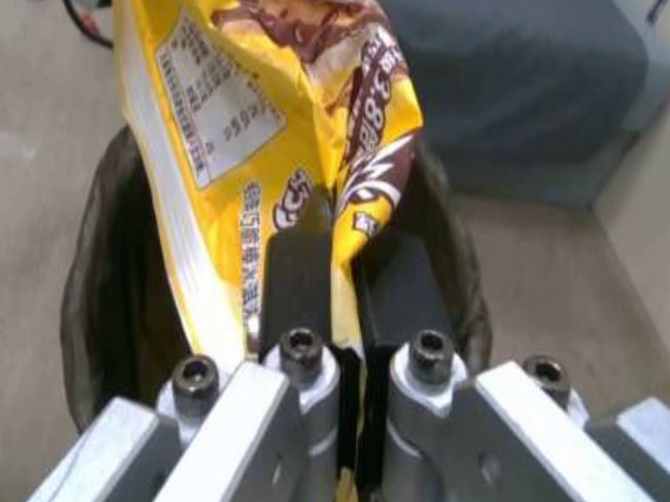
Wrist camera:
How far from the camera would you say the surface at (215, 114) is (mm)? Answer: Approximately 149 millimeters
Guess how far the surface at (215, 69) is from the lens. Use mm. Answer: Approximately 147 millimeters
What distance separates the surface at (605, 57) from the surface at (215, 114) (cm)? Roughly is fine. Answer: Approximately 87 centimeters
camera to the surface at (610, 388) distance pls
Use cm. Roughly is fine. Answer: Approximately 86 centimeters
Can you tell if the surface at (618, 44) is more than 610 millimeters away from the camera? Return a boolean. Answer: True
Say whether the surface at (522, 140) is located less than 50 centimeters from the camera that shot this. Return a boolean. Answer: False
